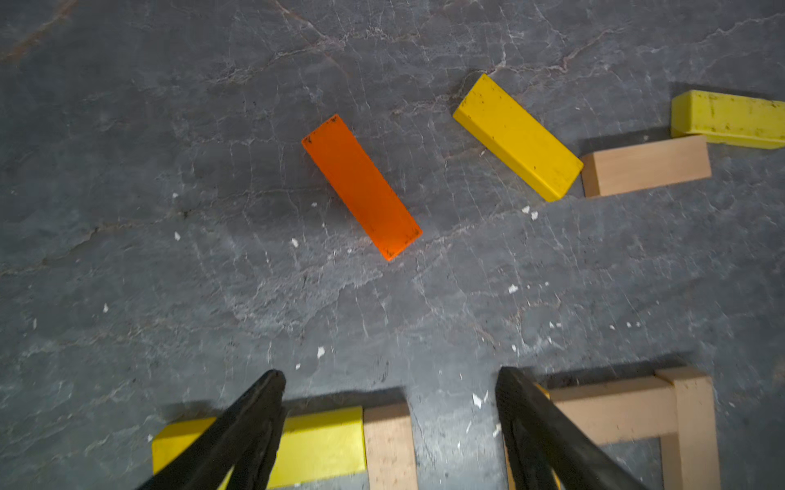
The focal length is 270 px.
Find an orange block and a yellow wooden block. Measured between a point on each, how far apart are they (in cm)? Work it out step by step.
Orange block: pixel (333, 148), depth ≈ 16.7 cm
Yellow wooden block: pixel (323, 441), depth ≈ 16.1 cm
Difference across the image ≈ 16.3 cm
Depth difference = 16.7 − 16.1 = 0.6 cm
Distance = √(difference across the image² + depth difference²) = √(16.3² + 0.6²) = 16.3 cm
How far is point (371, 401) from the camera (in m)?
0.18
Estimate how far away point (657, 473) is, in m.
0.20
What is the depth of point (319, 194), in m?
0.18
